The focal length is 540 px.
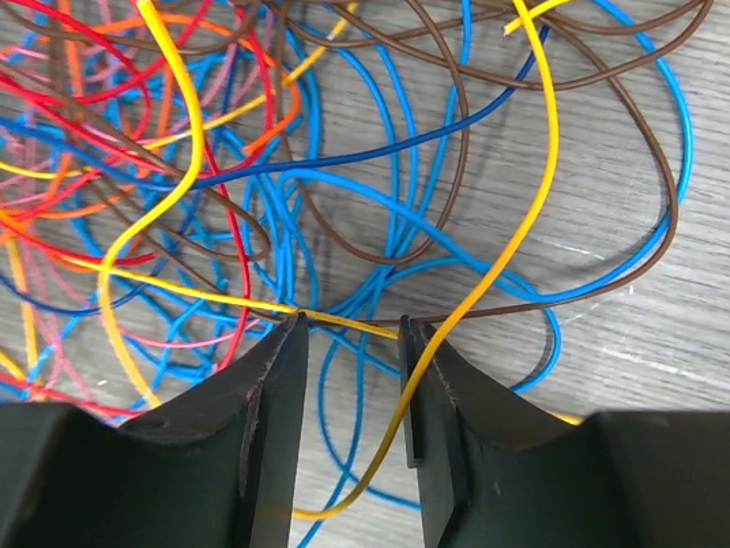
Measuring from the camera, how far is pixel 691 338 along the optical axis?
0.145m

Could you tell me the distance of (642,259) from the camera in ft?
0.466

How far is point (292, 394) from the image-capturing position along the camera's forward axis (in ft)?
0.370

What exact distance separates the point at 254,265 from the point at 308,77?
0.055 meters

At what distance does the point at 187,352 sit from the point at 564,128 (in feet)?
0.425

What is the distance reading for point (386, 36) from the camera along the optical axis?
135 mm

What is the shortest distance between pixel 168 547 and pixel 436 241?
10.2 centimetres

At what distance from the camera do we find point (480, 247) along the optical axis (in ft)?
0.489

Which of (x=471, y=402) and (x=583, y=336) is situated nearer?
(x=471, y=402)

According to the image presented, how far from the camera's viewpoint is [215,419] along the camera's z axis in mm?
78

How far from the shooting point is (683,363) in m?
0.146

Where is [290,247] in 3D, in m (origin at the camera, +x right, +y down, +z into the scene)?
(-0.021, -0.008, 0.153)

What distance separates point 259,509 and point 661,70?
135mm

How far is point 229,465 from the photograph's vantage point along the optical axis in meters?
0.066

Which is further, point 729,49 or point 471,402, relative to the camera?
point 729,49

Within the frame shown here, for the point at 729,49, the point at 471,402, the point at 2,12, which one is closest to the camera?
the point at 471,402

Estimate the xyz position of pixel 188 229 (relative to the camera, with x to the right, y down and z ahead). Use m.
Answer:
(-0.053, -0.013, 0.160)

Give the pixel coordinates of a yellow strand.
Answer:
(507,258)
